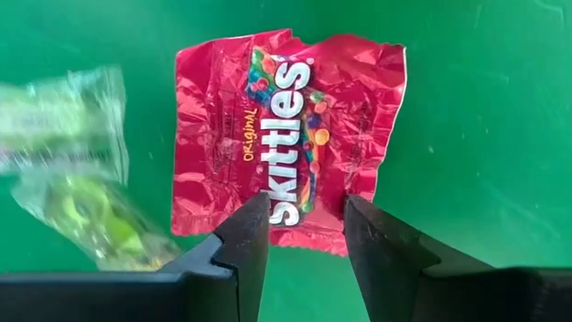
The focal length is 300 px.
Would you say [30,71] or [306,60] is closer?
[306,60]

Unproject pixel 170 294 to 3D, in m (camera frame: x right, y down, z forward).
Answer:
(-0.013, 0.015, 0.034)

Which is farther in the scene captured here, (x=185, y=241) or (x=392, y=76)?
(x=185, y=241)

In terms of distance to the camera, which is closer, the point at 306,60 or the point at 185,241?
the point at 306,60

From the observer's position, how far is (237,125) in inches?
4.32

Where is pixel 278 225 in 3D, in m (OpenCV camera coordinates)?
(-0.003, 0.025, 0.114)

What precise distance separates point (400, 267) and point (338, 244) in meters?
0.05

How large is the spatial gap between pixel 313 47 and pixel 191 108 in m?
0.05

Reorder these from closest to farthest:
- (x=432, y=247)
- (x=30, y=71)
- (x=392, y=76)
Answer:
(x=432, y=247) → (x=392, y=76) → (x=30, y=71)

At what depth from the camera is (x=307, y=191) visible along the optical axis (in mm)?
112

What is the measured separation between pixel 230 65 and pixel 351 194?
6.4cm

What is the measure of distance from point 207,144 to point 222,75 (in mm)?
26

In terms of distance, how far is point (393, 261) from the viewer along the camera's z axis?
6.9 centimetres

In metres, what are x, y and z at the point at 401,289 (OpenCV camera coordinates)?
(0.026, 0.028, 0.066)

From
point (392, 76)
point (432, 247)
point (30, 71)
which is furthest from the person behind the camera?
point (30, 71)

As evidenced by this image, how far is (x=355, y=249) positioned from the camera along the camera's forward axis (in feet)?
0.30

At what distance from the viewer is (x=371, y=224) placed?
0.265 feet

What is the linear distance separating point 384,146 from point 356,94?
0.02 metres

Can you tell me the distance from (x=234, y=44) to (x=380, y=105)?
5.6cm

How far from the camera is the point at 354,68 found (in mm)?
103

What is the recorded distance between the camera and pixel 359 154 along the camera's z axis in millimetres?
107

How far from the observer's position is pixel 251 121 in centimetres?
10.9

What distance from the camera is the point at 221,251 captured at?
0.215 feet
